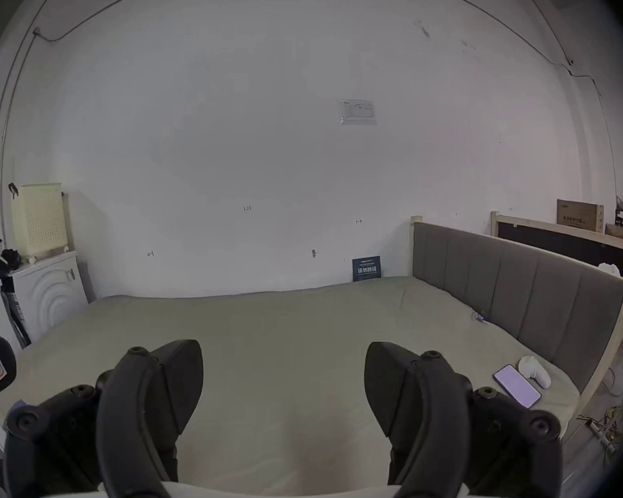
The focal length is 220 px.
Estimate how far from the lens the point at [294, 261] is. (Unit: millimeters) roughly 1236 millimeters
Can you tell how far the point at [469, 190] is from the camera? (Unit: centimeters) roughly 130.5 centimeters
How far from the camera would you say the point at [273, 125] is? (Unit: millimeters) roughly 1087 millimeters
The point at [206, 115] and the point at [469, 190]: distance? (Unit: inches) roughly 69.0 inches
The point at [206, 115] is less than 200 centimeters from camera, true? yes
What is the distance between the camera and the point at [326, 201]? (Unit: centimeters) roughly 120.5 centimeters
